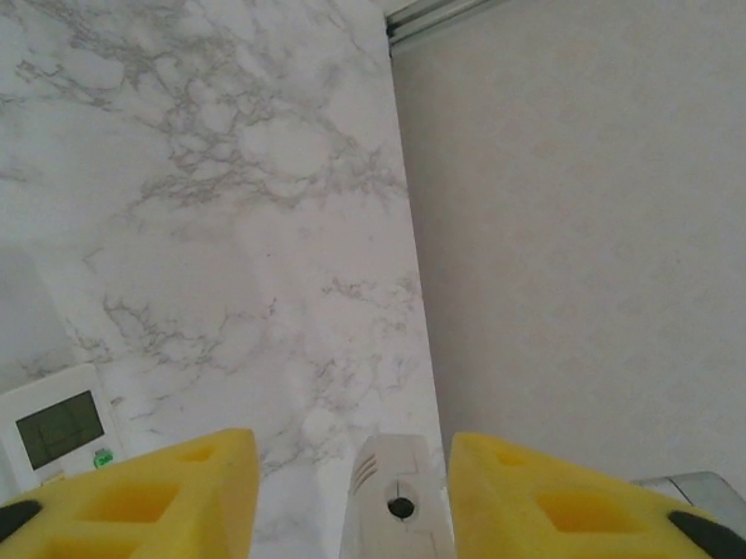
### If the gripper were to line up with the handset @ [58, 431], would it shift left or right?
left

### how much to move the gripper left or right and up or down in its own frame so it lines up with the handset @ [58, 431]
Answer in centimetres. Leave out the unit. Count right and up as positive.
(-15.3, -11.0)

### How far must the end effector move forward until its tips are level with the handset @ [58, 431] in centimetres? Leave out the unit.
11.6

